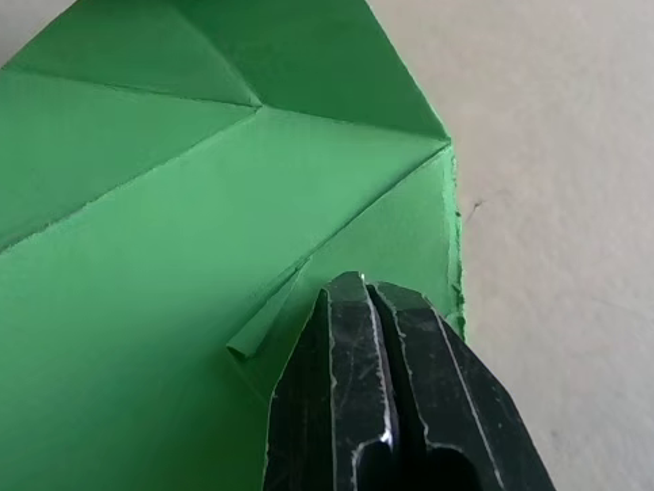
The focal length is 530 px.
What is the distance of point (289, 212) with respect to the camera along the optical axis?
0.391ft

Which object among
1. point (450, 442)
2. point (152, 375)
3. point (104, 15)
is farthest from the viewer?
point (104, 15)

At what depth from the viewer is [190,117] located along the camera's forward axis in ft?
0.43

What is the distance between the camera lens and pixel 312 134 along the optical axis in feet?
0.42

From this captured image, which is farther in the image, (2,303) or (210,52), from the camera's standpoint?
(210,52)

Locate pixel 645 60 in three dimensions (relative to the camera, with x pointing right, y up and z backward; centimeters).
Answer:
(9.0, 5.2, -14.6)

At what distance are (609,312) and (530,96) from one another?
0.06 metres

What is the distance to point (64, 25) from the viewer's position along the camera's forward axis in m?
0.12

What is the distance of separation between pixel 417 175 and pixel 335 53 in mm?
34

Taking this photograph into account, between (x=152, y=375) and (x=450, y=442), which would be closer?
(x=450, y=442)

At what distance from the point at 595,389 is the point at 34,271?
114 millimetres

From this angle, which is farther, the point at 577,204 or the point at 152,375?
the point at 577,204

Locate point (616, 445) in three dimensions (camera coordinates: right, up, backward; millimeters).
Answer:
(55, -38, -100)

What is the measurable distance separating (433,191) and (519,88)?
0.04 metres

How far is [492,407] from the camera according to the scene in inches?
2.52

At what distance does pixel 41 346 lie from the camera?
3.88 inches

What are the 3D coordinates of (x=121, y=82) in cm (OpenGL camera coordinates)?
(-5.2, 4.1, -13.2)

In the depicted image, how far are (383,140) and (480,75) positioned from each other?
0.119 ft

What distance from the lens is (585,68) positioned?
144 millimetres

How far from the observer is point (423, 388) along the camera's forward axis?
0.06 m

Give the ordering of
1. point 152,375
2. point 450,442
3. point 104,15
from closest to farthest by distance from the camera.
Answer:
point 450,442 < point 152,375 < point 104,15

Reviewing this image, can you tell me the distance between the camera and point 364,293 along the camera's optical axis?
0.09 metres
